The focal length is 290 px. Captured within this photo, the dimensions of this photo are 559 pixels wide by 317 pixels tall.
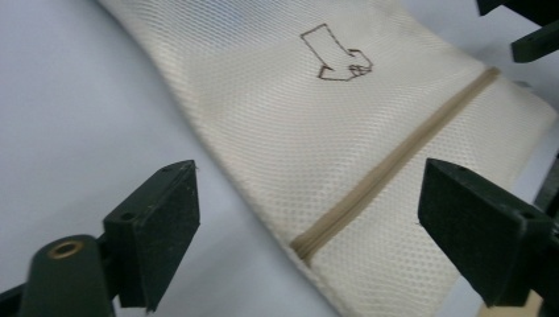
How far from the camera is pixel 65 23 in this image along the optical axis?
21.3 centimetres

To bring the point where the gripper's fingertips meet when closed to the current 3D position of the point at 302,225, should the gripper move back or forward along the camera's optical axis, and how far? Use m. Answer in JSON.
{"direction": "forward", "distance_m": 0.042}

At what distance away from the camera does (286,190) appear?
0.167 m

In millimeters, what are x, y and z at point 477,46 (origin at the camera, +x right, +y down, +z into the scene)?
(223, -126, 320)

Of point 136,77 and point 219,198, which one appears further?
point 136,77

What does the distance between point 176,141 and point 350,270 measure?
0.402 ft

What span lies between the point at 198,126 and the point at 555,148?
12.07 inches

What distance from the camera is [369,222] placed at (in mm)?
163

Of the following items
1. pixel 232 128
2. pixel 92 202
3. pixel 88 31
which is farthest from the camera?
pixel 88 31

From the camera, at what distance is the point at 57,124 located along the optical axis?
0.537 feet

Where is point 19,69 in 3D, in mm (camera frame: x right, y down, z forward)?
(-165, -57, 180)

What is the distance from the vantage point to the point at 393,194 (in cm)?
17.7

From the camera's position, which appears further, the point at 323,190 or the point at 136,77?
the point at 136,77

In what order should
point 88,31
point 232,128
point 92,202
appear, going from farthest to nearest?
point 88,31 → point 232,128 → point 92,202

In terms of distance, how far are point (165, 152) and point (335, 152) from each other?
10.5cm

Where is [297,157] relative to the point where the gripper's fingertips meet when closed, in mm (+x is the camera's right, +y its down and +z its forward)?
(1, -8, 66)

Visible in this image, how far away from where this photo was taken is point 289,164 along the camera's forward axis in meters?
0.176

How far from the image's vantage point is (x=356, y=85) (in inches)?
9.12

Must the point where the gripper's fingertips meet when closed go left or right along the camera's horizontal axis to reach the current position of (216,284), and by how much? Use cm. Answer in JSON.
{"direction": "left", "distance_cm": 3.9}

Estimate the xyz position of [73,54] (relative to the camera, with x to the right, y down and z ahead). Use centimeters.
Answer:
(-14.3, -7.2, 19.7)

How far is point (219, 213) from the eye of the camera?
154mm

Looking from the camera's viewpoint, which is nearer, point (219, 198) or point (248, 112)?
point (219, 198)

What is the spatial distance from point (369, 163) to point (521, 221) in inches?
4.86

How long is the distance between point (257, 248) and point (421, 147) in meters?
0.139

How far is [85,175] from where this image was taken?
15.0cm

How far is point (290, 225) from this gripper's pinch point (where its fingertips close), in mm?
51

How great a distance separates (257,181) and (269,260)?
4.5 centimetres
